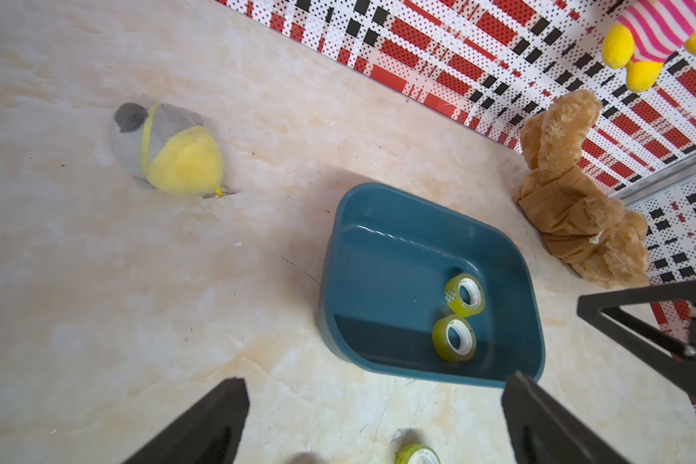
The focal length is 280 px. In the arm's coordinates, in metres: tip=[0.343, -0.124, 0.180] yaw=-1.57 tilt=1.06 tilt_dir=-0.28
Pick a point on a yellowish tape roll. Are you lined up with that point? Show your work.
Yellowish tape roll: pixel (465, 282)
Spot straight below the gripper: (279, 400)
Error right in the picture ~ 0.205 m
Error up in the picture ~ 0.123 m
Picture right, in the arm's axes = (cos(yaw), sin(yaw)) = (cos(-1.57), sin(-1.57)) = (0.001, -1.000)
Picture up, in the arm's axes = (-sin(yaw), cos(yaw)) = (1.000, 0.001)
Move = error right * picture right + error up * picture up = 0.205 * (0.001, -1.000) + 0.123 * (1.000, 0.001) = (0.123, -0.205) m
New position = tip + move = (0.343, -0.124) + (0.123, -0.205) = (0.466, -0.329) m
Distance to move = sqrt(0.123**2 + (-0.205)**2) = 0.239 m
Lined up (within 0.02 m)? 0.239 >= 0.02, so no
